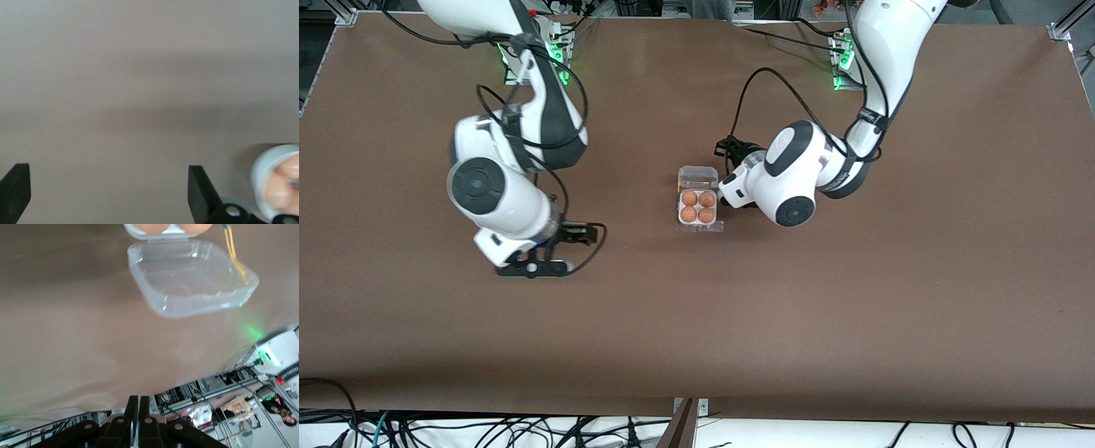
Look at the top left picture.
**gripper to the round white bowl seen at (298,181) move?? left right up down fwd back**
0.265 metres right, 0.129 metres down, 0.218 metres forward

